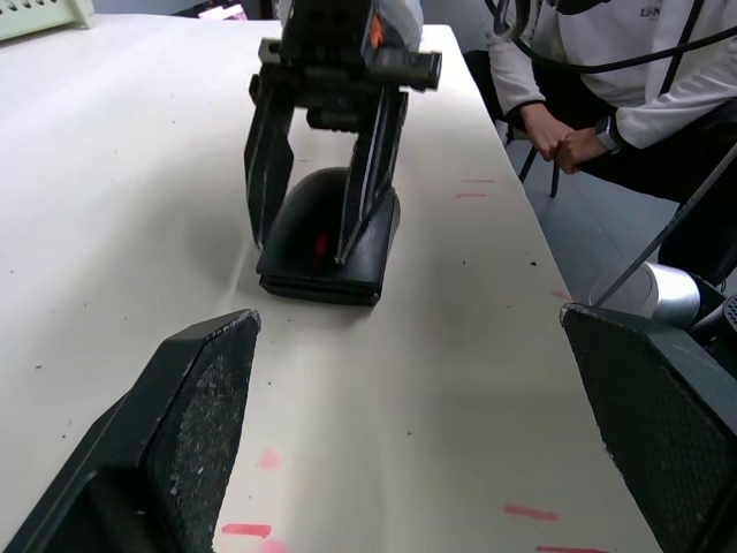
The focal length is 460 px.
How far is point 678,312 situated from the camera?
38.6 centimetres

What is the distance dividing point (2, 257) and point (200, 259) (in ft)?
0.352

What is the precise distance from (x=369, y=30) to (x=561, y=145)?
0.869 meters

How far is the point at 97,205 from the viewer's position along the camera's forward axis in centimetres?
27.6

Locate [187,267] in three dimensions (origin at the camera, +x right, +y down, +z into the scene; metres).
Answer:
(-0.093, -0.004, 0.230)

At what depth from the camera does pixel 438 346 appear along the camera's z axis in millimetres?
191

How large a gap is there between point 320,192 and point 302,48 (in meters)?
0.068

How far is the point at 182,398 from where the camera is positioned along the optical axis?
0.064 m

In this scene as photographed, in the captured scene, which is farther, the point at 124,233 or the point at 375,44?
the point at 124,233

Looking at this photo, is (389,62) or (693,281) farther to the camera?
(693,281)

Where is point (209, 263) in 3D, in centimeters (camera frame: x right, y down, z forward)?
(-8.2, -0.7, 23.2)

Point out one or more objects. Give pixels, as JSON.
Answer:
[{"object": "white jacket", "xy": [622, 82]}]

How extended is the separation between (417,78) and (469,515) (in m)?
0.163

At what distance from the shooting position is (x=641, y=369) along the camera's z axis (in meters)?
0.074

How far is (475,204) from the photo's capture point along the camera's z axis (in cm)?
28.1

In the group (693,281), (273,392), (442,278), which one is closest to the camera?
(273,392)

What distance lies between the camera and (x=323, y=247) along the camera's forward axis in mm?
208

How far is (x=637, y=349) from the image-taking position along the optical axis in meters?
0.076
